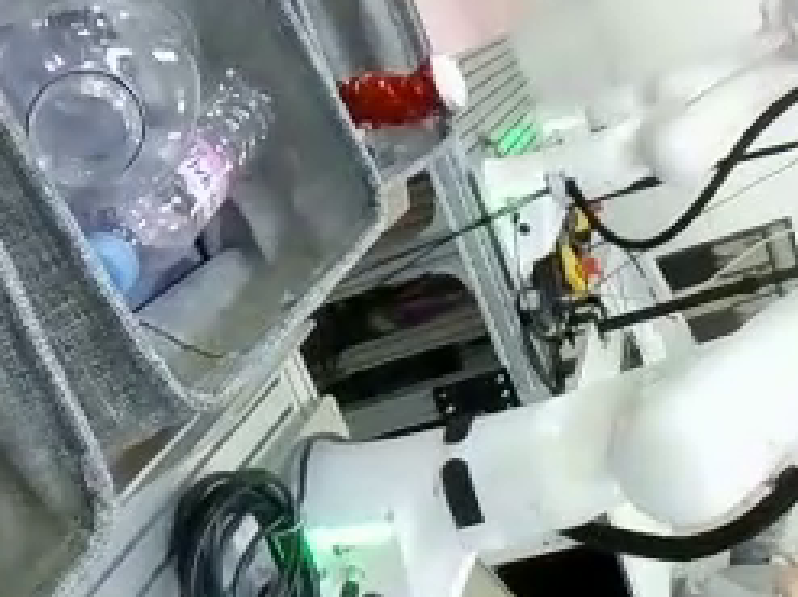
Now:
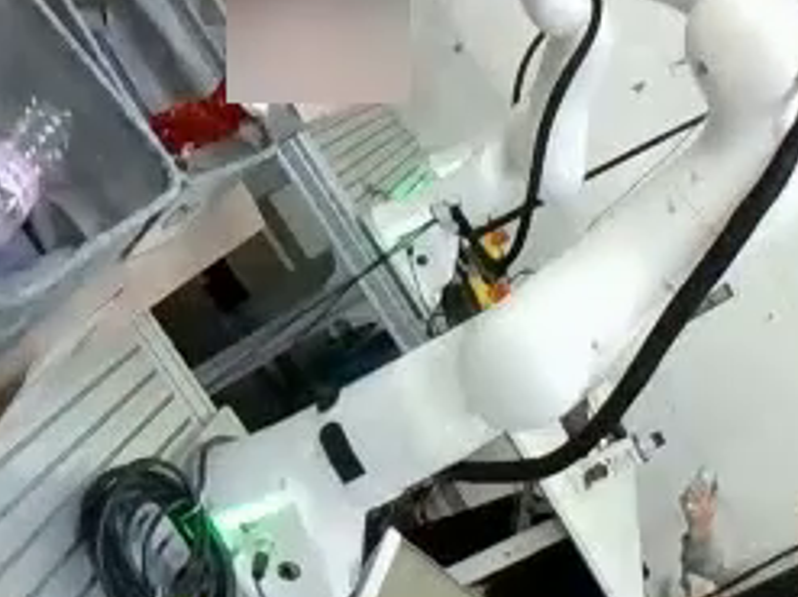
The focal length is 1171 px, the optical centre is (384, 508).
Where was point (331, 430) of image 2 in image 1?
[455, 467]
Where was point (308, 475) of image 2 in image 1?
[420, 510]
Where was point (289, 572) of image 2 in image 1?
out of view
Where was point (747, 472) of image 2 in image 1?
hidden
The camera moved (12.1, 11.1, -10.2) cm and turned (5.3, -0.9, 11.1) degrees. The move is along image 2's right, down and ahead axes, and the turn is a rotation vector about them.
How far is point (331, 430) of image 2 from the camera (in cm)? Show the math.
Match in image 1: (455, 467)
Lens distortion: small
With the camera's turn undone = (455, 467) rotated by (-5.3, 0.9, -11.1) degrees = (475, 560)
Parallax in x = 475 − 331 = 144 px
Pixels from centre = 475 − 384 = 91 px
Depth = (focal length × move right − pixels from centre × move ahead) / parallax = (1171 × 12.1 − 91 × (-10.2)) / 144 = (14169.1 − (-928.2)) / 144 = 15097.3 / 144 = 104.8 cm
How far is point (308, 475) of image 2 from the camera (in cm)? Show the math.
Match in image 1: (420, 510)
Lens distortion: small
With the camera's turn undone = (420, 510) rotated by (-5.3, 0.9, -11.1) degrees = (449, 609)
Parallax in x = 449 − 308 = 141 px
Pixels from centre = 449 − 384 = 65 px
Depth = (focal length × move right − pixels from centre × move ahead) / parallax = (1171 × 12.1 − 65 × (-10.2)) / 141 = (14169.1 − (-663)) / 141 = 14832.1 / 141 = 105.2 cm
